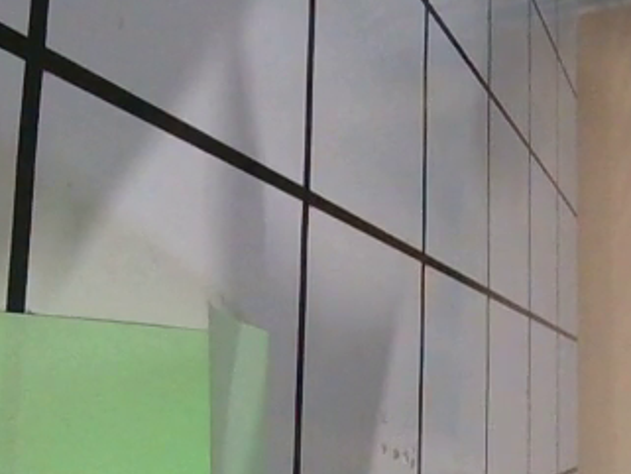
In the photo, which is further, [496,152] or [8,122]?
[496,152]

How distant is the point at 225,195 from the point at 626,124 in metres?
0.63

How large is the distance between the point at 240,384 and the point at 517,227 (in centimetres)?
31.1

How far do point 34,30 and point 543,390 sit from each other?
450 mm

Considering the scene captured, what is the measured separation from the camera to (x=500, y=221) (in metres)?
0.42

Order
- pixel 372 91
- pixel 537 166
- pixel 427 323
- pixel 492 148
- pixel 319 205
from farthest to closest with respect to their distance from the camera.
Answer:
1. pixel 537 166
2. pixel 492 148
3. pixel 427 323
4. pixel 372 91
5. pixel 319 205

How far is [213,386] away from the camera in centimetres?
16.3

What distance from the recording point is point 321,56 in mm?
225

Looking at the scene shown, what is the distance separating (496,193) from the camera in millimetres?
413

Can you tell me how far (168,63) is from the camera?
156 millimetres

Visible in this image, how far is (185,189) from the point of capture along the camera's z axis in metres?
0.16

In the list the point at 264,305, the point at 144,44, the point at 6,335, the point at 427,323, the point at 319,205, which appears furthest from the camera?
the point at 427,323

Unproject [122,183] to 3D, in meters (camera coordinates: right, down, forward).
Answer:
(-0.035, -0.010, 0.140)

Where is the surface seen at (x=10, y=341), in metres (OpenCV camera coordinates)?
(-0.046, 0.016, 0.113)

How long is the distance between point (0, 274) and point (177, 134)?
0.06 metres

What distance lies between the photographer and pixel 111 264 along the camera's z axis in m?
0.14

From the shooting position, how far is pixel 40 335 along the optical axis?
0.389ft

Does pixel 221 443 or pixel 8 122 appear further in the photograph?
pixel 221 443

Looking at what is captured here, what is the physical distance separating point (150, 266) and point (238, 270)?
0.03 metres

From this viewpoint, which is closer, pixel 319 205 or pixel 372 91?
pixel 319 205

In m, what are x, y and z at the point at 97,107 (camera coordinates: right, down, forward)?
(-0.038, -0.023, 0.135)

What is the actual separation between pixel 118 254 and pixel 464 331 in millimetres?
235

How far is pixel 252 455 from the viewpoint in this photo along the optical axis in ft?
0.58
